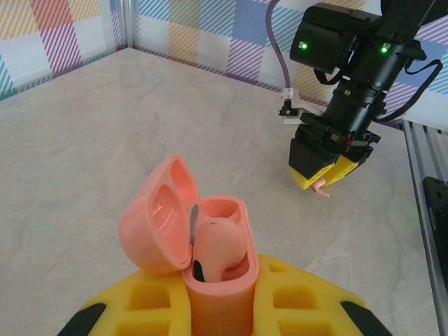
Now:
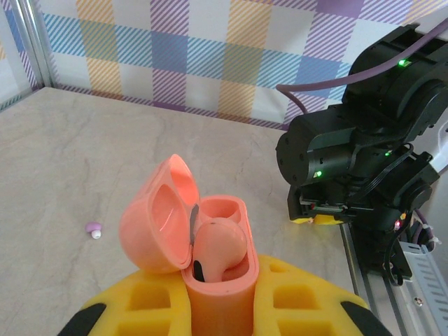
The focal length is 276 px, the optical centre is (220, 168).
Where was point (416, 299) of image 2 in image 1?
out of view
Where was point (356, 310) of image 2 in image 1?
on the gripper
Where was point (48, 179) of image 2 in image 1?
[120, 125]
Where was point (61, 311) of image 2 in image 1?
[118, 242]
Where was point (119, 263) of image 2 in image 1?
hidden
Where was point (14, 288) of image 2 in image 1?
[80, 211]
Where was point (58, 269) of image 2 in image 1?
[119, 204]
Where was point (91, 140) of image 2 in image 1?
[163, 98]
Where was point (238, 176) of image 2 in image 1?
hidden
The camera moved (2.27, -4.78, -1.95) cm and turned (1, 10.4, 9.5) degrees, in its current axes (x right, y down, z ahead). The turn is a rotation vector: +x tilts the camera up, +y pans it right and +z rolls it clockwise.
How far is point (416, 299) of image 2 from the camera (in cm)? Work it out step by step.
Same point in image 1: out of view, so can't triangulate
Depth ≈ 35.9 cm
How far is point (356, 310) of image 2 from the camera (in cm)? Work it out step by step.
Same point in image 1: it moves with the camera, so can't triangulate
Depth ≈ 5.7 cm
